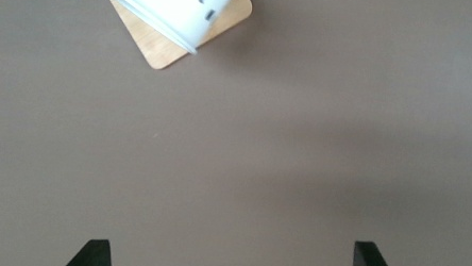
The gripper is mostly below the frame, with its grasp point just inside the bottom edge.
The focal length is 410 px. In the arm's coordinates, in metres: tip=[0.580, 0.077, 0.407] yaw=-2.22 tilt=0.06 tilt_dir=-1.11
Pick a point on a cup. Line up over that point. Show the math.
Cup: pixel (181, 2)
Where the gripper would land: (243, 143)
Gap right in the image ≈ -0.037 m
Gap up in the image ≈ 0.131 m
Image right, in the arm's axes = (cos(yaw), sin(yaw)) = (cos(-2.22), sin(-2.22)) = (-0.605, -0.797)
Image up, in the arm's axes = (-sin(yaw), cos(yaw)) = (0.797, -0.605)
Move = gap right × image right + gap up × image up = -0.037 × (-0.605, -0.797) + 0.131 × (0.797, -0.605) = (0.127, -0.050) m
New position = tip + move = (0.580, 0.077) + (0.127, -0.050) = (0.707, 0.027) m
Length of the move = √(0.127² + (-0.050)²) = 0.136 m
Already lined up (within 0.02 m)? 0.136 ≥ 0.02, so no
